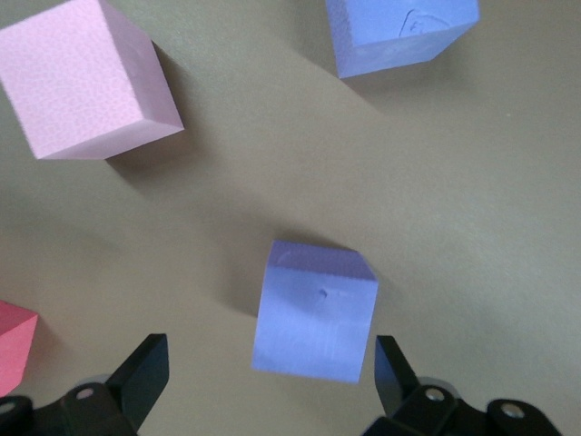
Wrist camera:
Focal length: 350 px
Input: I need to know which is nearer the camera, the spot at pixel x=185, y=34 or the purple foam cube at x=313, y=311.
Output: For the spot at pixel x=185, y=34 versus the purple foam cube at x=313, y=311, closer to the camera is the purple foam cube at x=313, y=311.
Input: Camera-to-spot at pixel x=271, y=175 range?
Output: The range from the camera to the spot at pixel x=271, y=175 is 9.2 inches.
Input: How much farther off is the spot at pixel x=84, y=330 than the spot at pixel x=146, y=365?
Output: Taking the spot at pixel x=146, y=365 as the reference, the spot at pixel x=84, y=330 is farther away by 4.9 inches.
Input: What distance is there between the spot at pixel x=25, y=93 and the purple foam cube at x=313, y=311?
Output: The real-world distance between the spot at pixel x=25, y=93 and the purple foam cube at x=313, y=311 is approximately 7.0 inches.
Input: What's the z-distance of the spot at pixel x=320, y=413 from the camera?
Output: The spot at pixel x=320, y=413 sits 10.3 inches from the camera.
Input: Which is the closer of the two, the spot at pixel x=16, y=169 or the spot at pixel x=25, y=93?
Output: Of the spot at pixel x=16, y=169 and the spot at pixel x=25, y=93, the lower depth value goes to the spot at pixel x=25, y=93.
